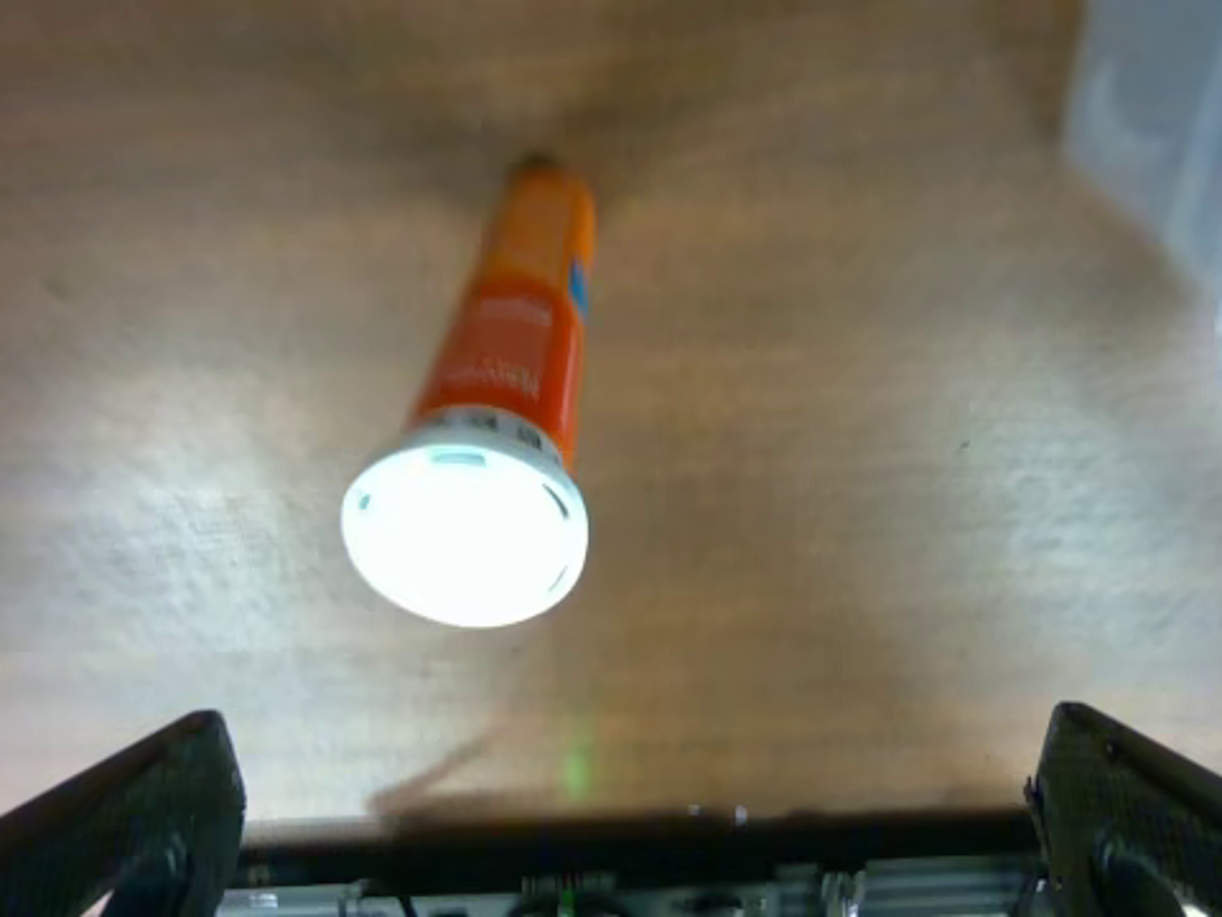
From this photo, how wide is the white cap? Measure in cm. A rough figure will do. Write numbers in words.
Four centimetres
